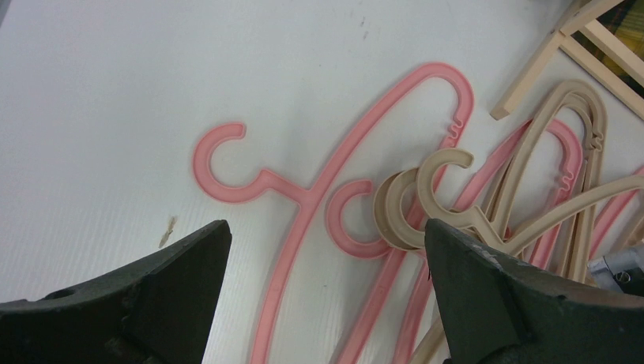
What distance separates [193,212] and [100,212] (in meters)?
0.08

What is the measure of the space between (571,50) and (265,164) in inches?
15.01

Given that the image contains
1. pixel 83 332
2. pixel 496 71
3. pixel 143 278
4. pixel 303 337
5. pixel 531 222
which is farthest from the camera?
pixel 496 71

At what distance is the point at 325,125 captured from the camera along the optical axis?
0.35 meters

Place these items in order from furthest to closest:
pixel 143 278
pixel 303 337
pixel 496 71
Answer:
pixel 496 71, pixel 303 337, pixel 143 278

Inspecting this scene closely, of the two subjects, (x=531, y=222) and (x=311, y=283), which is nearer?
(x=311, y=283)

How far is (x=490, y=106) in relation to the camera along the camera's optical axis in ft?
1.26

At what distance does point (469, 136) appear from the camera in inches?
14.73

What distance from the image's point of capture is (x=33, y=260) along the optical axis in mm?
296

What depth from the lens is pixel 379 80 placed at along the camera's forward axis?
0.37 meters

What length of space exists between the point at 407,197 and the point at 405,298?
0.10m

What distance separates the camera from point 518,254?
35.7 centimetres

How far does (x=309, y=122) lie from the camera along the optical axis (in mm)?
351

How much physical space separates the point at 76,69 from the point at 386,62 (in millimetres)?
308

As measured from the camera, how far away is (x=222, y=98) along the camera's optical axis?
1.120 ft

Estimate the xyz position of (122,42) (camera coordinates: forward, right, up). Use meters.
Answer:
(0.336, -0.195, 0.136)

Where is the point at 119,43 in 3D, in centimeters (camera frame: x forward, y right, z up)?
(33.5, -19.7, 13.5)

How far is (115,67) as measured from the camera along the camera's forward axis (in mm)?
331

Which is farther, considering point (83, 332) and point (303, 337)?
point (303, 337)

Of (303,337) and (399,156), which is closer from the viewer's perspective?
(303,337)

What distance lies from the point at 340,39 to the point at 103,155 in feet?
0.86

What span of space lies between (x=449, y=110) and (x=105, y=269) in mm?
375

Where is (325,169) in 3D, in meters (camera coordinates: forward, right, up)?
(0.345, 0.004, 0.013)
